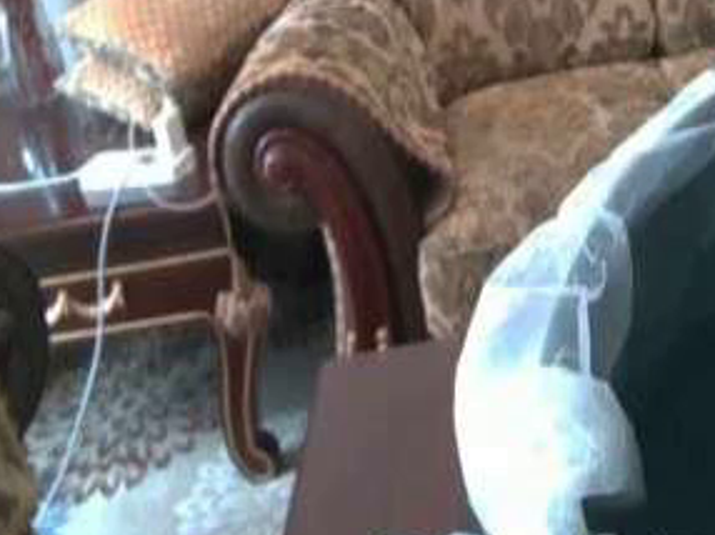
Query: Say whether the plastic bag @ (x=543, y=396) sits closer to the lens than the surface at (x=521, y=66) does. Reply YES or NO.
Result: YES
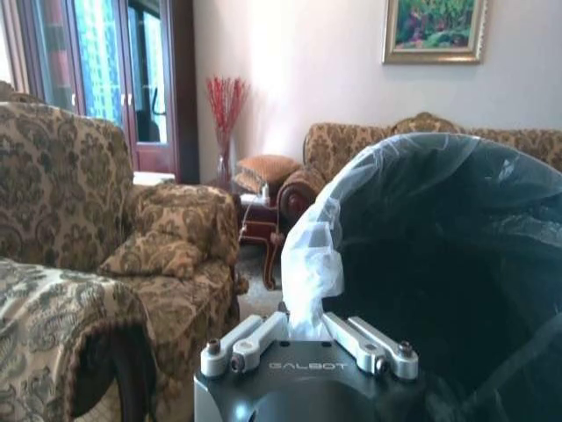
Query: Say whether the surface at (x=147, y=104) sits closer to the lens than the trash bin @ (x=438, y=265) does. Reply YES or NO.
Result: NO
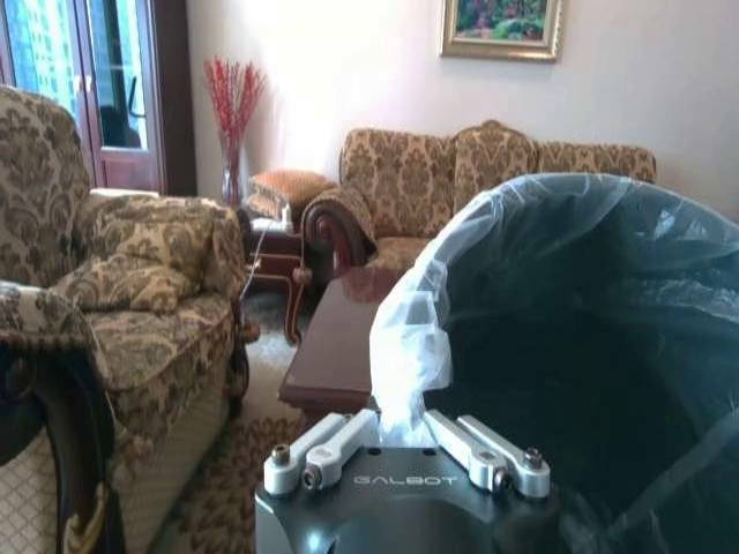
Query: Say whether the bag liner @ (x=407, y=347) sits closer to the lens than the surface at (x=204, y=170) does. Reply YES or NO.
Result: YES
